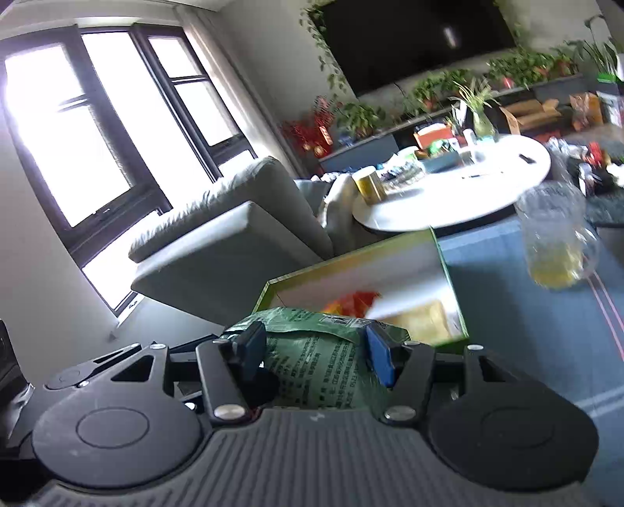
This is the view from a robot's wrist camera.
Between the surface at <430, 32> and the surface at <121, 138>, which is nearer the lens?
The nearer one is the surface at <121, 138>.
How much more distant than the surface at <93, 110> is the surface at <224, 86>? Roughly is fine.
The gap is 0.9m.
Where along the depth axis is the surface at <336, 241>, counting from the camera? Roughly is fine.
Somewhere near 0.9m.
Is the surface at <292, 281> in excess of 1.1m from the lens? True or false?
False
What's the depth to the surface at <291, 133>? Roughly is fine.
Roughly 2.4m from the viewpoint.
